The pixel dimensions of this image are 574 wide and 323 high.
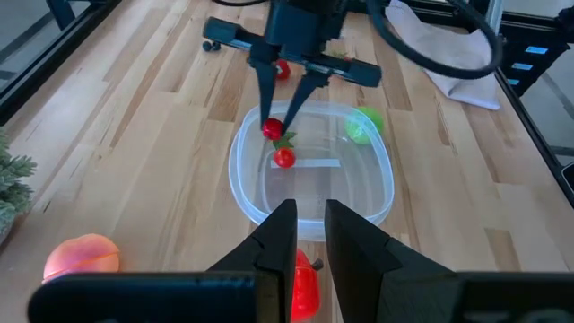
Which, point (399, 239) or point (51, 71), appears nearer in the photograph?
point (399, 239)

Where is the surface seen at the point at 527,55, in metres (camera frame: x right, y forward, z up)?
(0.555, 0.669, 0.255)

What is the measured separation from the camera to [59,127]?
0.357m

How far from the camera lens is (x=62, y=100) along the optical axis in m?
0.384

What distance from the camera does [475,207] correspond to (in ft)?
1.148

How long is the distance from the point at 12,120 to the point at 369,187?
0.448 m

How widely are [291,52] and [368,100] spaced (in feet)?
0.681

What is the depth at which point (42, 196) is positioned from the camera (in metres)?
0.302

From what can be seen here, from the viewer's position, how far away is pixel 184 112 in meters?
0.394

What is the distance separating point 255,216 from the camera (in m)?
0.307

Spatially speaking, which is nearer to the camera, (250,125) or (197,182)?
(197,182)

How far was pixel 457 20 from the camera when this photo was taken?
2.036ft

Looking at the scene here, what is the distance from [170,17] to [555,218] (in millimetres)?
671

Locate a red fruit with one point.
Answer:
[302, 286]

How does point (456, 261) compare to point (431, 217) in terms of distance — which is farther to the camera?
point (431, 217)

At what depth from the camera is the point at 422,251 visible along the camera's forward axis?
309 millimetres

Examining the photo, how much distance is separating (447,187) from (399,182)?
0.062m

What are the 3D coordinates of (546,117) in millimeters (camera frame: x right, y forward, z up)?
(1756, 1961, 325)
